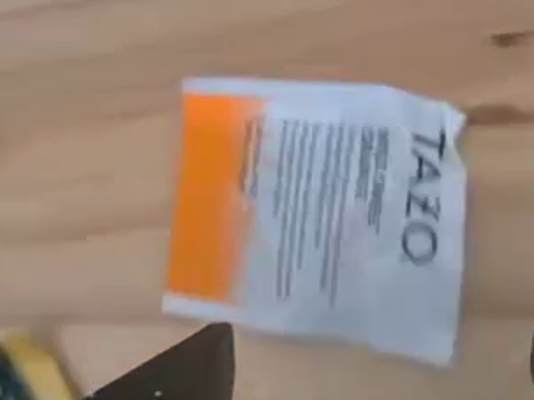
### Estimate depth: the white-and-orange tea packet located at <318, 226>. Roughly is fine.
15 centimeters

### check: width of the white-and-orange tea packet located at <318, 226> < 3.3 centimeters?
No

